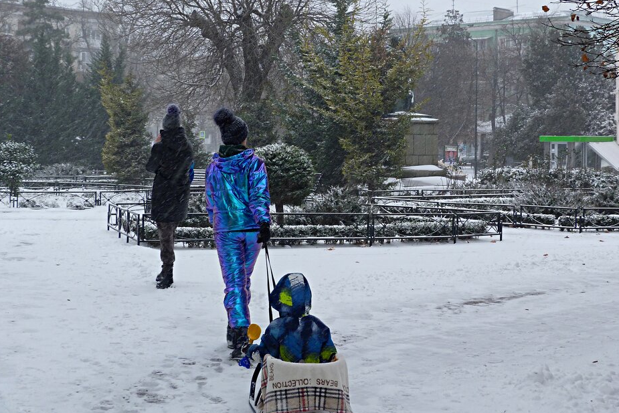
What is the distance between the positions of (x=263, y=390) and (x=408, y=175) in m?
23.3

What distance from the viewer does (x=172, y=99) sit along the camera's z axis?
29.3 m

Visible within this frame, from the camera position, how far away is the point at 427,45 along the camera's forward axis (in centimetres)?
2206

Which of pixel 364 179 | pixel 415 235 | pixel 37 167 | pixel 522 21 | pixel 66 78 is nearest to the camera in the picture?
pixel 415 235

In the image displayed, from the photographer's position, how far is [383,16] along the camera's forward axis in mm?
27659

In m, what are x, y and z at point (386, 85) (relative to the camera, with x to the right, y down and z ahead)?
(2.16, -3.40, 21.66)

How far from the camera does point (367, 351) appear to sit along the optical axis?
669 centimetres

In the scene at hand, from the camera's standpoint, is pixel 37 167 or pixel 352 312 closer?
pixel 352 312

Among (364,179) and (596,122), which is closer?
(364,179)

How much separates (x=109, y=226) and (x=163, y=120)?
7.68m

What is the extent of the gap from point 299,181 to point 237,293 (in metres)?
9.84

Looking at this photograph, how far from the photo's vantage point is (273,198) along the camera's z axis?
16403 millimetres

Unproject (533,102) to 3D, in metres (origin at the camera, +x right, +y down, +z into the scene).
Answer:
(16.01, -7.45, 54.76)

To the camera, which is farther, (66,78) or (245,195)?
(66,78)

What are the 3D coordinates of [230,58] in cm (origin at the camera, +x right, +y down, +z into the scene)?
(-291, -546, 2868)

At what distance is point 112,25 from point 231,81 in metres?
20.0

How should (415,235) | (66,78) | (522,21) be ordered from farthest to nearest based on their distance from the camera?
(522,21)
(66,78)
(415,235)

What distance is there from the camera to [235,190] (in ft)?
21.1

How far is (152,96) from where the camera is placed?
33.7 metres

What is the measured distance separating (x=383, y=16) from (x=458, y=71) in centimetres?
3078

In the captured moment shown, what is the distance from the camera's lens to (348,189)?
1829 centimetres

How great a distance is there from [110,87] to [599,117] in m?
33.8

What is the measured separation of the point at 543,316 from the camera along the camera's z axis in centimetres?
839
